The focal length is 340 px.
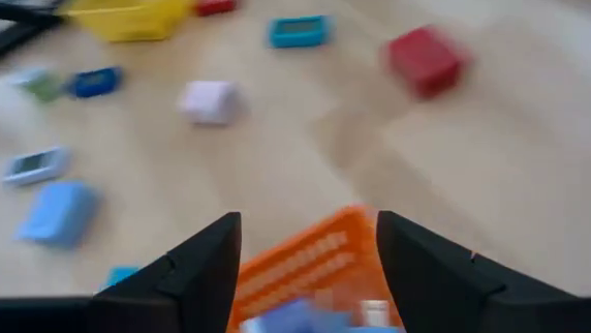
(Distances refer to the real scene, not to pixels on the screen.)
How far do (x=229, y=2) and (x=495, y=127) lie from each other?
1.150 ft

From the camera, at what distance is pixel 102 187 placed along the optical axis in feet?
1.074

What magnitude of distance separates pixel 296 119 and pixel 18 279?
0.293 meters

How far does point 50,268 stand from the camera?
289 millimetres

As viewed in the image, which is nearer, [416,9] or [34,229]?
[34,229]

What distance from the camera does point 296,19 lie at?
377 millimetres

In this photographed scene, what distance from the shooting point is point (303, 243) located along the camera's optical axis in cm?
19.1

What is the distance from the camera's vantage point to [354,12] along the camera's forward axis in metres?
0.380

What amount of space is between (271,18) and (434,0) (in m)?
0.186

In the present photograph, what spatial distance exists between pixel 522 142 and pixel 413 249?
220 millimetres

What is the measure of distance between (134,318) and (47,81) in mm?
509

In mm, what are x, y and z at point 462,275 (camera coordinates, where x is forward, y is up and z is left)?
(65, -21, -32)

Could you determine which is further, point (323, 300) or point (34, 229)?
point (34, 229)

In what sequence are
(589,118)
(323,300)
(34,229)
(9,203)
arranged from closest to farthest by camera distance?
1. (323,300)
2. (589,118)
3. (34,229)
4. (9,203)

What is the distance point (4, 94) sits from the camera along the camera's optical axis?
48.4 cm

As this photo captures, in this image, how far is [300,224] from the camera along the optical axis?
0.839 feet

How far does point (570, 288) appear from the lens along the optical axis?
0.639ft

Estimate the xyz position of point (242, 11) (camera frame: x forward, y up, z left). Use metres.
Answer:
(0.440, 0.204, 0.070)

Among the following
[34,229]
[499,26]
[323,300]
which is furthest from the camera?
[499,26]

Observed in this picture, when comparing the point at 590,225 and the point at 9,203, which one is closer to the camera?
the point at 590,225

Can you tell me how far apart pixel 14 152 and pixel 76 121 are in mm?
87

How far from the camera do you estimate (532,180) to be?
0.233m

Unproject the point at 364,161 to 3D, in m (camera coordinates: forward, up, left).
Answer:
(0.273, 0.004, -0.055)
